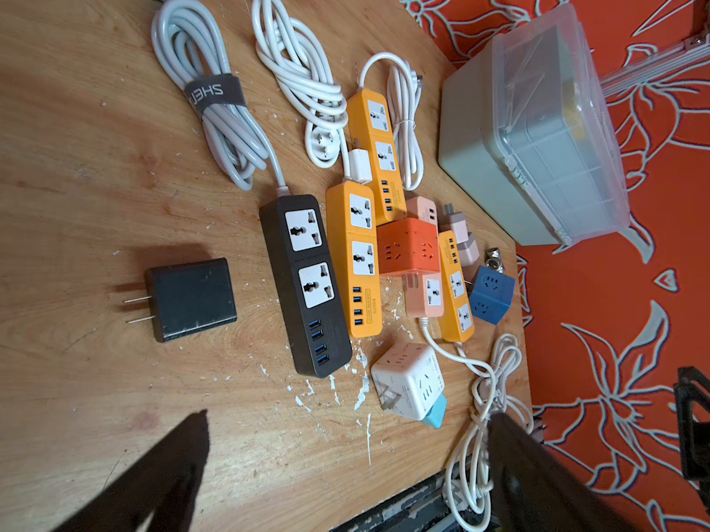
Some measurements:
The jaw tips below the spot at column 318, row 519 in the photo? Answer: No.
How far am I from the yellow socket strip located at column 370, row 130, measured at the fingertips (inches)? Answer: 13.0 inches away.
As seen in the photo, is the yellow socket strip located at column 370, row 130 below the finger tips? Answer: No.
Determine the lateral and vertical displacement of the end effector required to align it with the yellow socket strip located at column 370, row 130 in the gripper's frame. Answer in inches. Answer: It's 1.3 inches right and 2.1 inches up.
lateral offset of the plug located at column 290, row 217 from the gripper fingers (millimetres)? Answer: Just about 47 millimetres left.
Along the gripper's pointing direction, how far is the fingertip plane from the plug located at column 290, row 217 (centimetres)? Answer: Approx. 19.2 centimetres.
